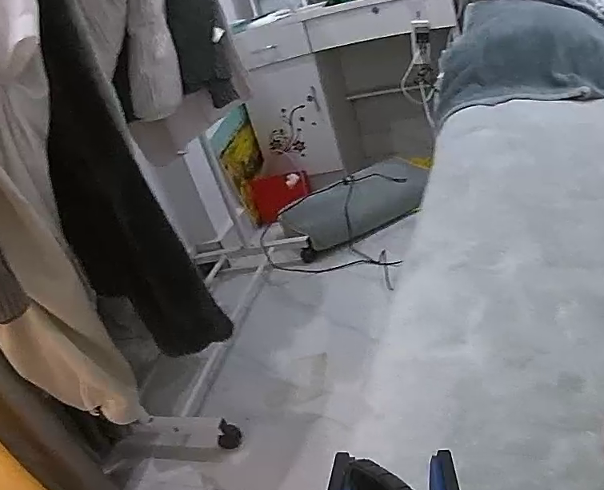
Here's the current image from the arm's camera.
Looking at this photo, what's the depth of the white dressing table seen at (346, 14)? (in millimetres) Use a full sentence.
In this image, the depth of the white dressing table seen at (346, 14) is roughly 1456 mm.
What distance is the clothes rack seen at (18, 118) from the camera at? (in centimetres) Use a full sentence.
The clothes rack seen at (18, 118) sits 55.3 cm from the camera.
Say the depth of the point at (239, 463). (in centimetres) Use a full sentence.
The camera sees the point at (239, 463) at a depth of 85.6 cm.
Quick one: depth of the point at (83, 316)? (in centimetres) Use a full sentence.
The camera sees the point at (83, 316) at a depth of 62.2 cm.
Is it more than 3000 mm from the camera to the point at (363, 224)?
no
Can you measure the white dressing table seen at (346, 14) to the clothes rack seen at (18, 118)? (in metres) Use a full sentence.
Measured point to point, the white dressing table seen at (346, 14) and the clothes rack seen at (18, 118) are 1.170 m apart.
